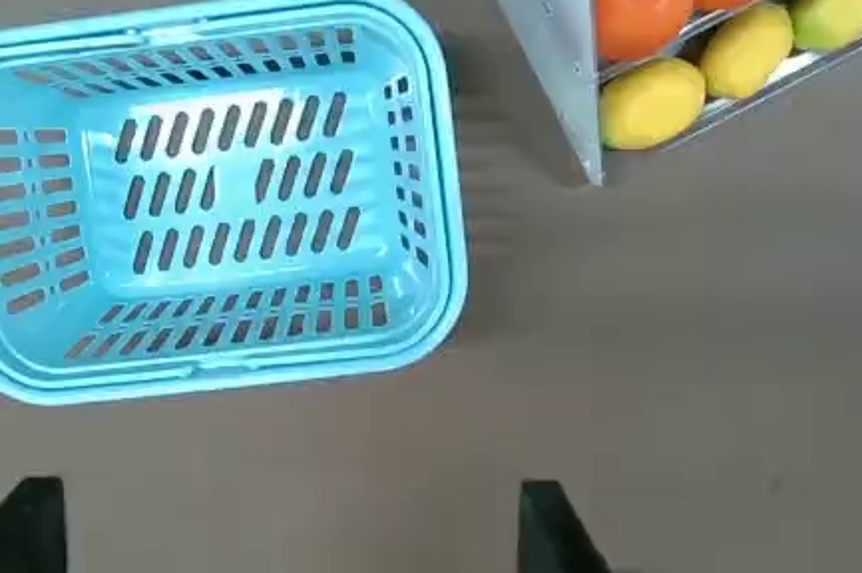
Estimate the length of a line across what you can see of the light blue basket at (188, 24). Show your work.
True span ≈ 23.1 cm
Edge pixels: (170, 9), (218, 388)
Apparent span = √((218 - 170)² + (388 - 9)²) = 382 px
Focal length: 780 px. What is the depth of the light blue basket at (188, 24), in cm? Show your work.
Depth = focal length × true span / apparent span = 780 × 23.1 / 382 = 47.2 cm
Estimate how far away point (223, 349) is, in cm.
50.5
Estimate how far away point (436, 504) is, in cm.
67.8
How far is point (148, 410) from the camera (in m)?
0.672
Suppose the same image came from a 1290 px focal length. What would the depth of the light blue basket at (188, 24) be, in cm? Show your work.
Depth = focal length × true span / apparent span = 1290 × 23.1 / 382 = 78.0 cm
